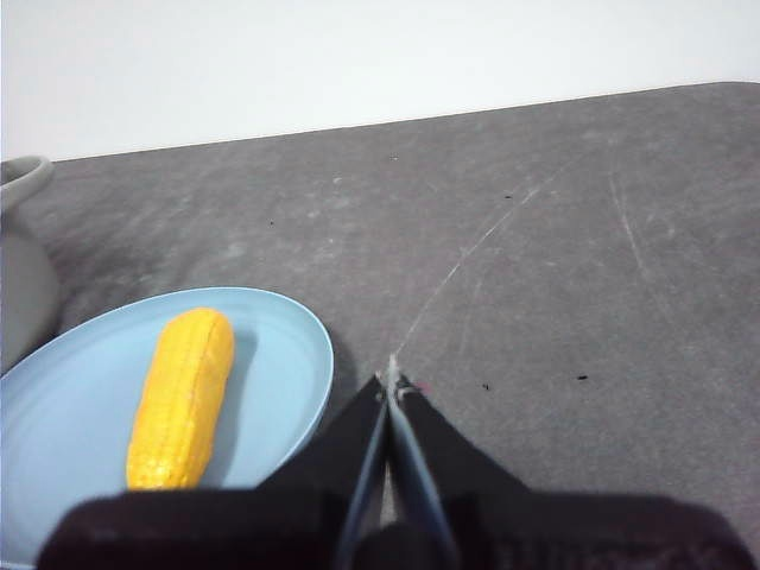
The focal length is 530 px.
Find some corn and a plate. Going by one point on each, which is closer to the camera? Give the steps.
Corn: at (183, 391), depth ≈ 26.7 cm
Plate: at (73, 394), depth ≈ 32.4 cm
Comparison: 26.7 < 32.4
Answer: corn
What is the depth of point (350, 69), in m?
0.712
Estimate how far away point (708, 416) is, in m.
0.266
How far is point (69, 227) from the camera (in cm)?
56.5
